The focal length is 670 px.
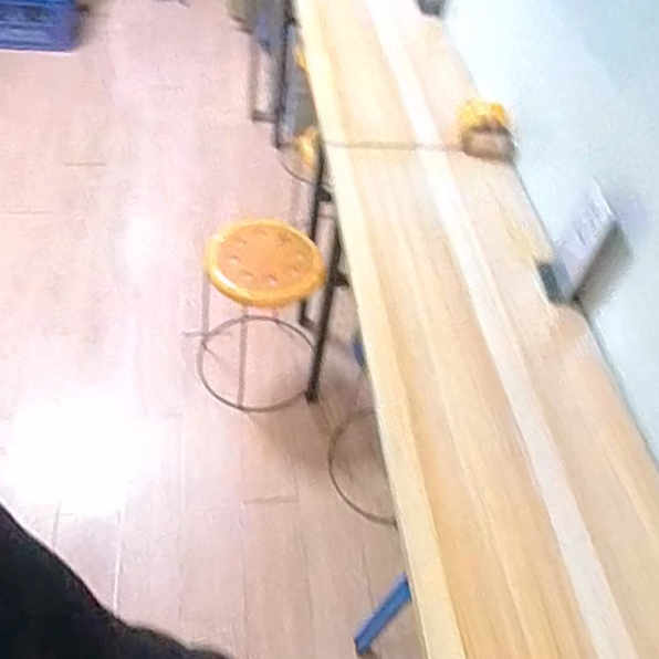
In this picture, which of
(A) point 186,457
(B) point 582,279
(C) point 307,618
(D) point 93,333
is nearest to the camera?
(B) point 582,279

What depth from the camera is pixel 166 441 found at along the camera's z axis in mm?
1850

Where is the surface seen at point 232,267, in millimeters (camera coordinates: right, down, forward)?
(-242, -156, 1685)

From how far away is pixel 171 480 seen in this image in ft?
5.79

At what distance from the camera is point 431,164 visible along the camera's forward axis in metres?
1.44

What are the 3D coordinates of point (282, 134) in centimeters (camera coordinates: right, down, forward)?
(-18.7, -77.5, 267.4)

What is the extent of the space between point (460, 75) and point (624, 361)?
1.17 m

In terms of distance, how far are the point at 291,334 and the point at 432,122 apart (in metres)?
0.85

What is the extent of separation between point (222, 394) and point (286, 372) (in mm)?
196

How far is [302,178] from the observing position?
2.36 metres

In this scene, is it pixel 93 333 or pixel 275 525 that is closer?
pixel 275 525

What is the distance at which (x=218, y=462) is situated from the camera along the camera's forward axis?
1796 millimetres

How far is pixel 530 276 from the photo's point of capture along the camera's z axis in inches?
49.57

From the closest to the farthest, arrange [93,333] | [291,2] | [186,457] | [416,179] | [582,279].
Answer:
[582,279] → [416,179] → [186,457] → [93,333] → [291,2]

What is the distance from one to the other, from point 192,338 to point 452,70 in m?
1.14

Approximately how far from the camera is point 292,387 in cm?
194.7

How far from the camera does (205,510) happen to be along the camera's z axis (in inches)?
66.76

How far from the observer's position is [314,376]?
194.9 centimetres

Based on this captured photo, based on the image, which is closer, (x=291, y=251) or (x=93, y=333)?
(x=291, y=251)

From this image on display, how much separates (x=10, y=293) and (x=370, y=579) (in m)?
1.41

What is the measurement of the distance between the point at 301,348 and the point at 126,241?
0.75 m

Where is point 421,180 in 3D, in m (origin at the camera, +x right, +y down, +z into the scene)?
(0.194, -0.313, 1.415)
